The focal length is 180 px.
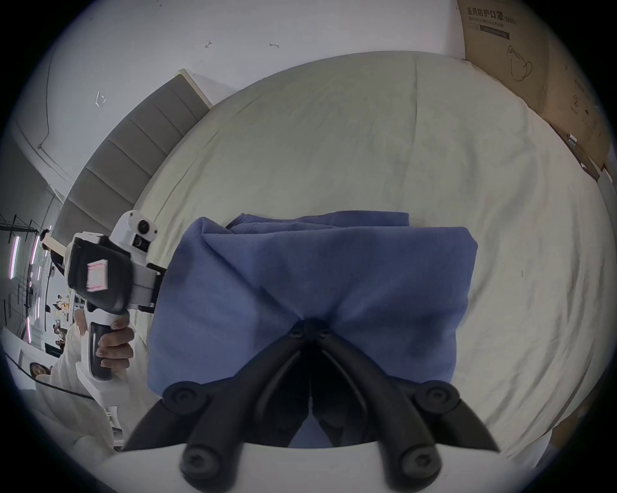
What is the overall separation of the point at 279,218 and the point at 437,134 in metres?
0.214

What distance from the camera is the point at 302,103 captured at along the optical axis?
0.971 ft

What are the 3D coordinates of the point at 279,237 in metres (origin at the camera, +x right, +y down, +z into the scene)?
(-0.021, -0.007, 0.132)

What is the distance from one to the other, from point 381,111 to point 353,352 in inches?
11.43

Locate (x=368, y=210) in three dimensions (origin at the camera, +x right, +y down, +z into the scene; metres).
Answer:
(0.051, -0.031, 0.147)

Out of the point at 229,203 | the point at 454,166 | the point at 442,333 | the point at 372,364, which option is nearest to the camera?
the point at 372,364

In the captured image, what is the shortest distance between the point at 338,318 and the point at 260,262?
69mm

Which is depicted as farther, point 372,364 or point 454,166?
point 454,166

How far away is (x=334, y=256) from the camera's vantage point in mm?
119

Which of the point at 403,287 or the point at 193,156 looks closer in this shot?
the point at 403,287

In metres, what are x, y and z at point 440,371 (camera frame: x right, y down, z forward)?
(0.088, 0.083, 0.082)

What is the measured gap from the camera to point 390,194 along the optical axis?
146 mm

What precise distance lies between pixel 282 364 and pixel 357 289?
0.224ft

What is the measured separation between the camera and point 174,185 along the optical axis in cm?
35.9

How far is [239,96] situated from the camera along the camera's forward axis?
617mm

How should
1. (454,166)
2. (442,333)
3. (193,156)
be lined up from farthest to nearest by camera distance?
(193,156) → (454,166) → (442,333)

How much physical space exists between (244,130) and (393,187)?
0.345 meters

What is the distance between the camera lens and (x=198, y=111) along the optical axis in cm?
78.2

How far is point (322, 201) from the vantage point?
0.551 feet

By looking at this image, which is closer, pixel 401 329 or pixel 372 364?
pixel 372 364

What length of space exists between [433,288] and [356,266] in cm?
5.5

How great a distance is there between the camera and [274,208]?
7.35 inches

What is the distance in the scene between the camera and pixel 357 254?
0.115 metres
